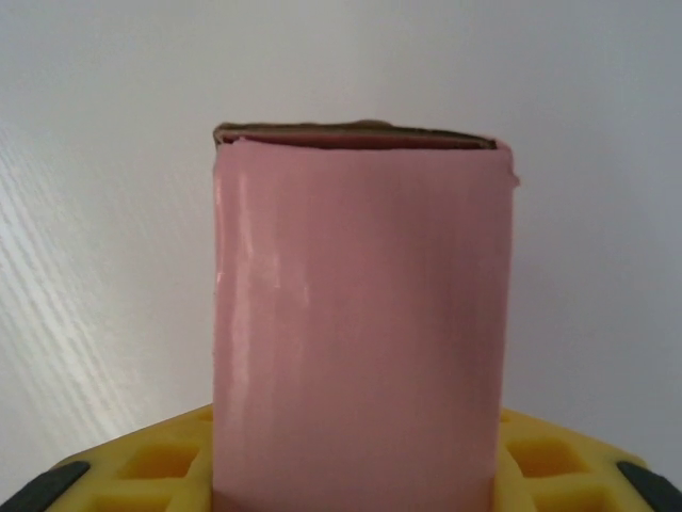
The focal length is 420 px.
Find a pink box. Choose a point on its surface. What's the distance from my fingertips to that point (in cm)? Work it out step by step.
Where the fingertips would meet: pixel (347, 413), depth ≈ 9.4 cm
Pink box: pixel (363, 234), depth ≈ 5.7 cm
Ahead = object depth - fingertip depth = 5.7 - 9.4 = -3.7 cm
Right of the fingertips ≈ 0.2 cm
Down from the fingertips ≈ -3.9 cm
Total distance = √(ahead² + right² + down²) = √((-3.7)² + 0.2² + (-3.9)²) = 5.4 cm
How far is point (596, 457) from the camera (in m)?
0.064
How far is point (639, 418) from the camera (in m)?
0.224
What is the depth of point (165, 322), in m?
0.170
